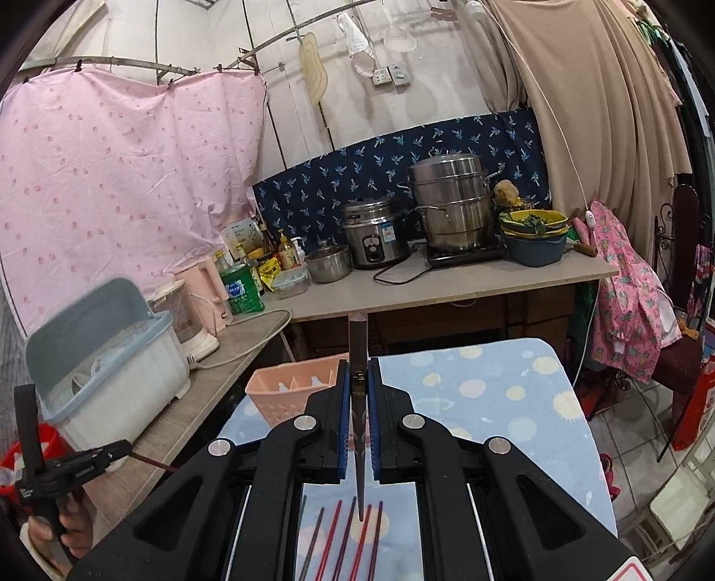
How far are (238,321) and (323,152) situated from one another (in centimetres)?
94.1

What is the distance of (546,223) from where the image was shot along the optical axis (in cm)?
67.1

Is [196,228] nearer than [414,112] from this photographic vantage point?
Yes

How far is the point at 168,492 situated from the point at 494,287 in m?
0.782

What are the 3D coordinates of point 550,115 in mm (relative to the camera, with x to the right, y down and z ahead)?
(772, -750, 727)

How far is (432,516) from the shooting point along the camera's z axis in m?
0.039

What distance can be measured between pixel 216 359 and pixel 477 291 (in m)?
0.733

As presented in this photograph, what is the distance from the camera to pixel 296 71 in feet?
3.509

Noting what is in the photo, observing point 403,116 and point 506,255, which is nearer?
point 506,255

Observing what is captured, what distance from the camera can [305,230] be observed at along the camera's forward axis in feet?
4.602

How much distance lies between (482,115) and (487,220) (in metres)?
0.543

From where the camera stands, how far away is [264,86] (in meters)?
1.101

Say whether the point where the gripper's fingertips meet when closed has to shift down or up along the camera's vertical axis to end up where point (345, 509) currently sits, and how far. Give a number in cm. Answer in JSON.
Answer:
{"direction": "down", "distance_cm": 24.6}

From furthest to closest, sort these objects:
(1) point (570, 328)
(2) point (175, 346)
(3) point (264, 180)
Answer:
(3) point (264, 180) → (1) point (570, 328) → (2) point (175, 346)

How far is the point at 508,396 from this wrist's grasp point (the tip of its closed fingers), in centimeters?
38.5

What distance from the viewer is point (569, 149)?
75.9 cm

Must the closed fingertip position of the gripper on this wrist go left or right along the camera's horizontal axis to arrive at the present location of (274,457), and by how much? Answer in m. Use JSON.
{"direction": "left", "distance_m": 0.021}

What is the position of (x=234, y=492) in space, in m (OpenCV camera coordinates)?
(-0.031, 0.047, 0.051)

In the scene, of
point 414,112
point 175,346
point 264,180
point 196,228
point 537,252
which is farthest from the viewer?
point 264,180

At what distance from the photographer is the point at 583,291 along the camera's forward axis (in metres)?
0.726

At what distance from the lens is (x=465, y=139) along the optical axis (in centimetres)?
99.9

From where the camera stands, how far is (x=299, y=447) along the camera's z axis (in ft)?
0.209

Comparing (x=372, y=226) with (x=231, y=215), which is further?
(x=231, y=215)

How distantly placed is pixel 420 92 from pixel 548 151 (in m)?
0.655

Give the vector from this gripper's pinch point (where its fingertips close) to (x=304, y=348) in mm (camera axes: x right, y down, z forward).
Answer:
(-213, 147, 909)

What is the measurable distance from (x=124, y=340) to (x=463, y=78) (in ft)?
5.595

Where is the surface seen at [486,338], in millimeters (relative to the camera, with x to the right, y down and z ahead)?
(446, 135, 898)
